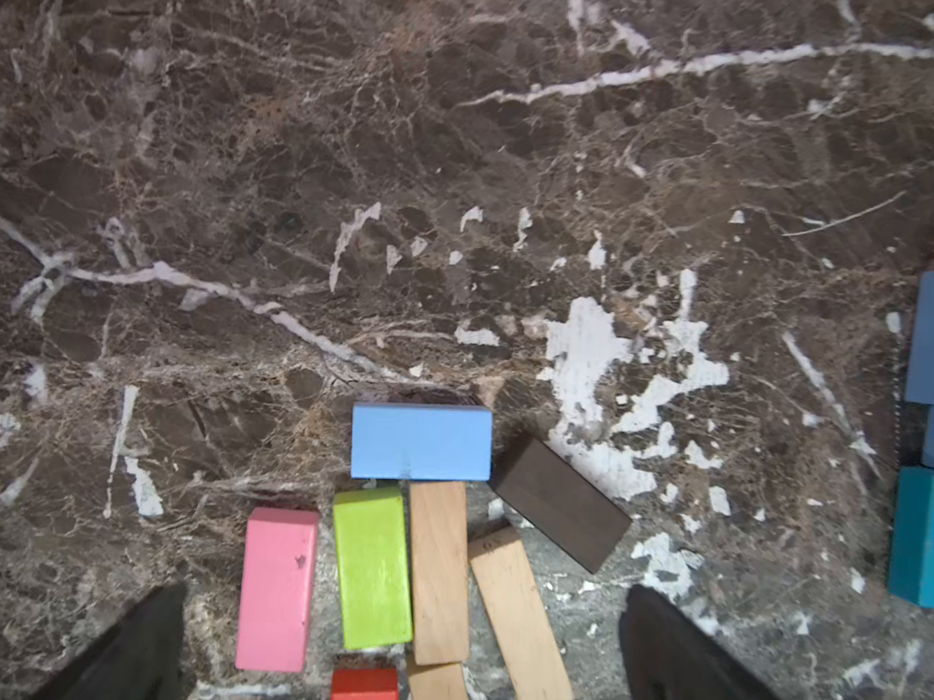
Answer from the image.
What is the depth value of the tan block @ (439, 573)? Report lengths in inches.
7.8 inches
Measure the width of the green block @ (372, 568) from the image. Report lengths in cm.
3.0 centimeters
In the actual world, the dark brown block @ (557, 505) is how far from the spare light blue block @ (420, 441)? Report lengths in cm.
6.6 centimeters
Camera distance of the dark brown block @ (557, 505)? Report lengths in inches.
7.9 inches
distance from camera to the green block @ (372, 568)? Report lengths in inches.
7.7 inches
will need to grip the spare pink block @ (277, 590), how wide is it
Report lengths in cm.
2.9 centimeters
